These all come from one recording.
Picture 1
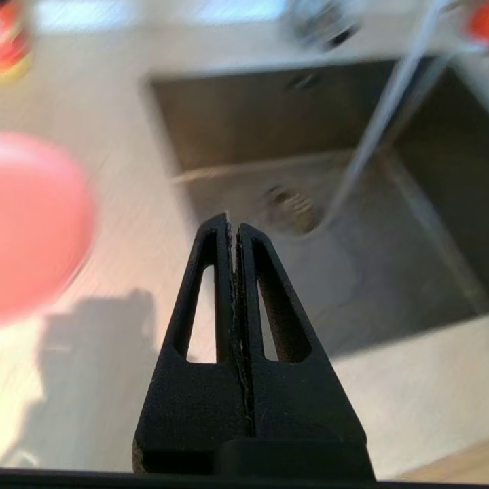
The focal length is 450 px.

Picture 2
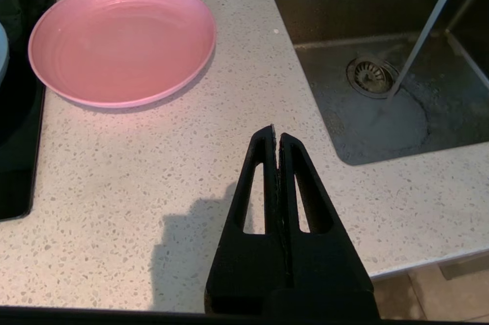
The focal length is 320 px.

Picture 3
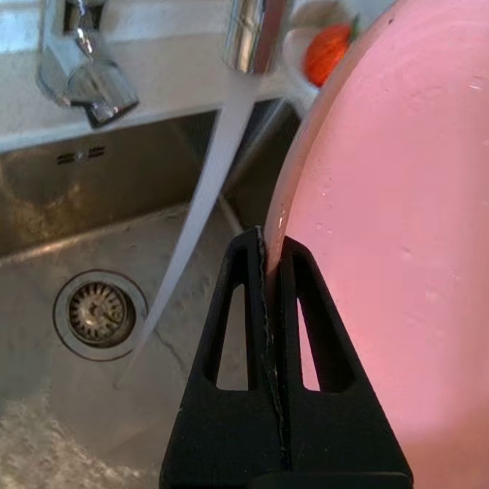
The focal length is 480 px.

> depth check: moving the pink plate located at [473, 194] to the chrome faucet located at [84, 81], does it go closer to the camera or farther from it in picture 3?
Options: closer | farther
farther
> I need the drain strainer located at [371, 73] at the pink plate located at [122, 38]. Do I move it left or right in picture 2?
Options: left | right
left
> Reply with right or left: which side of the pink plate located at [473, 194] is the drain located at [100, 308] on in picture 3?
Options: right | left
left
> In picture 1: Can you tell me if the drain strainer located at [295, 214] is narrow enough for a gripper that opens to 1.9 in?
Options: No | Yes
No
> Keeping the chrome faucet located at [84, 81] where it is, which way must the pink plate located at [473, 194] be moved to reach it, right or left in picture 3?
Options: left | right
left
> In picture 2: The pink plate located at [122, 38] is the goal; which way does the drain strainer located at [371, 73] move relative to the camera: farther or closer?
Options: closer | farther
closer
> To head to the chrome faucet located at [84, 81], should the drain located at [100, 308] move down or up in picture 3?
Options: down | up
up
